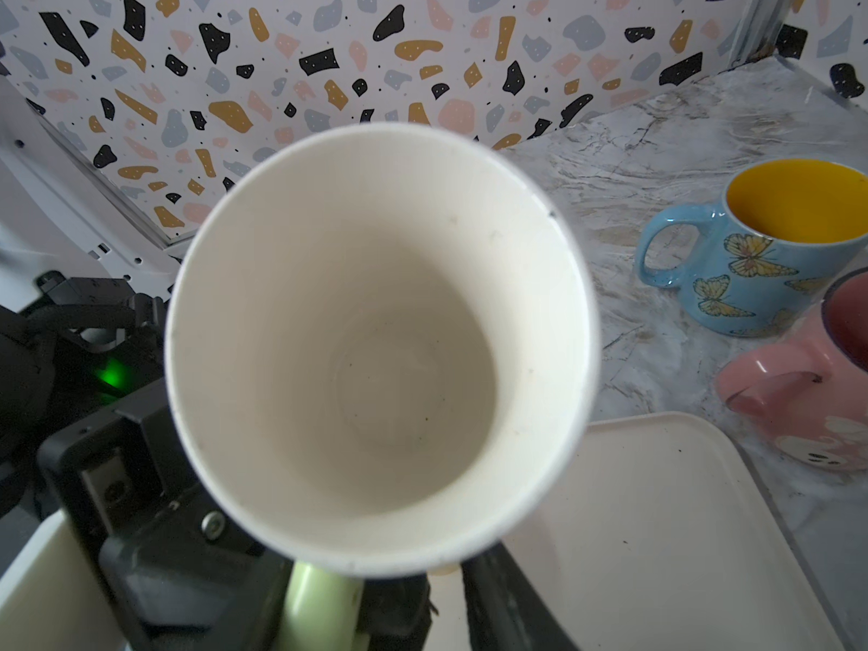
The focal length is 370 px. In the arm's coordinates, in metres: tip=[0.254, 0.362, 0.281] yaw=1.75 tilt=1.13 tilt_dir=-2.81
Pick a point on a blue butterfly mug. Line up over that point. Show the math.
Blue butterfly mug: pixel (796, 215)
Where the gripper would land: (474, 584)
Gap right in the image ~ 0.291 m
Gap up in the image ~ 0.217 m
Image right, in the arm's axes = (cos(yaw), sin(yaw)) = (cos(1.75), sin(1.75)) = (-0.178, 0.984)
Image up, in the arm's axes = (-sin(yaw), cos(yaw)) = (-0.984, -0.178)
Move = gap right * image right + gap up * image up = 0.291 * (-0.178, 0.984) + 0.217 * (-0.984, -0.178) = (-0.265, 0.248) m
New position = tip + move = (0.254, 0.362) + (-0.265, 0.248) = (-0.011, 0.610) m
Distance to move = sqrt((-0.265)**2 + 0.248**2) = 0.363 m
Lined up before moving (within 0.02 m)? 0.363 >= 0.02, so no
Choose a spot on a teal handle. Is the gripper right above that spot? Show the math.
Teal handle: pixel (699, 215)
Where the gripper would land: (474, 584)
Gap right in the image ~ 0.217 m
Gap up in the image ~ 0.217 m
Image right, in the arm's axes = (cos(yaw), sin(yaw)) = (cos(1.75), sin(1.75)) = (-0.178, 0.984)
Image up, in the arm's axes = (-sin(yaw), cos(yaw)) = (-0.984, -0.178)
Move = gap right * image right + gap up * image up = 0.217 * (-0.178, 0.984) + 0.217 * (-0.984, -0.178) = (-0.252, 0.175) m
New position = tip + move = (0.254, 0.362) + (-0.252, 0.175) = (0.002, 0.537) m
Distance to move = sqrt((-0.252)**2 + 0.175**2) = 0.307 m
Lined up (within 0.02 m)? 0.307 >= 0.02, so no
